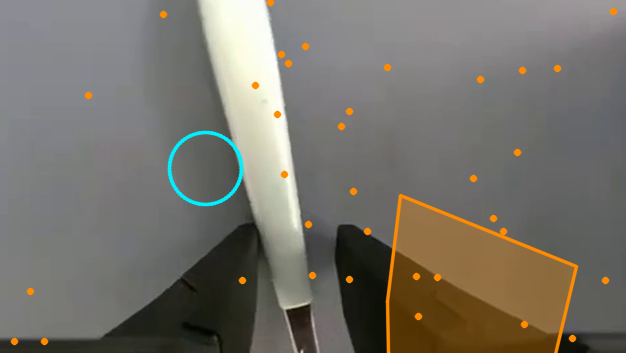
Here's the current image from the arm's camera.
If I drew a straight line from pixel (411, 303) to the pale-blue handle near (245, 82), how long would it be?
roughly 5 centimetres
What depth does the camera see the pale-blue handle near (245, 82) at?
roughly 9 centimetres
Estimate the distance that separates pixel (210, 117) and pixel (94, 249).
roughly 4 centimetres
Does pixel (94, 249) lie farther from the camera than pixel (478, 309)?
yes
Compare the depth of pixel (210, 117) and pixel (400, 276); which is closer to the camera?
pixel (400, 276)
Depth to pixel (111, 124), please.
roughly 10 centimetres
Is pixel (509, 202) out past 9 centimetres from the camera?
yes
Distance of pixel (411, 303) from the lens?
roughly 7 centimetres
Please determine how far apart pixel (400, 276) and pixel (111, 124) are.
roughly 7 centimetres
